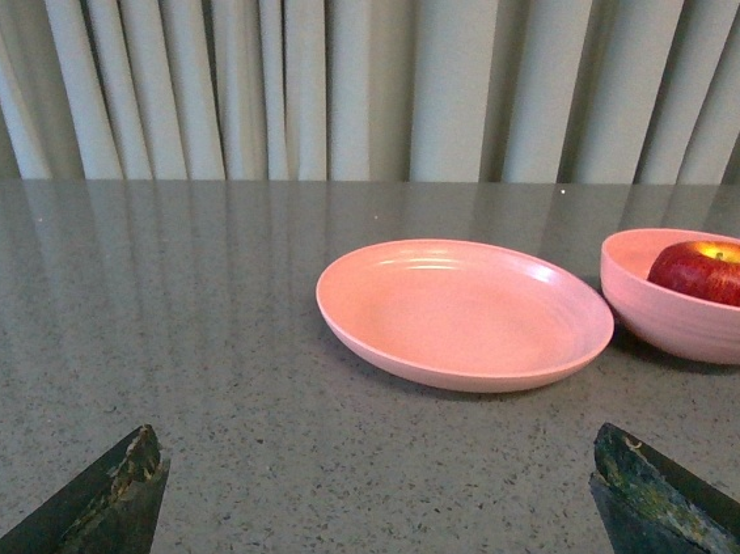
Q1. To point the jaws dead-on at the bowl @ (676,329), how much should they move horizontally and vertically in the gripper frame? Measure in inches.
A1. To line the gripper up with the bowl @ (676,329) in its own frame, it should move 7.9 in right and 3.4 in down.

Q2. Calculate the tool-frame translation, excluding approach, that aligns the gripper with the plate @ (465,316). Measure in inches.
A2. The gripper should go 3.8 in right and 4.5 in down.

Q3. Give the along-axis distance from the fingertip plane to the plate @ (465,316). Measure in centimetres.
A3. Looks like 24.9 cm.

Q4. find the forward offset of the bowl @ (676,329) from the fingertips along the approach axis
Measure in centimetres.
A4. Approximately 18.4 cm.

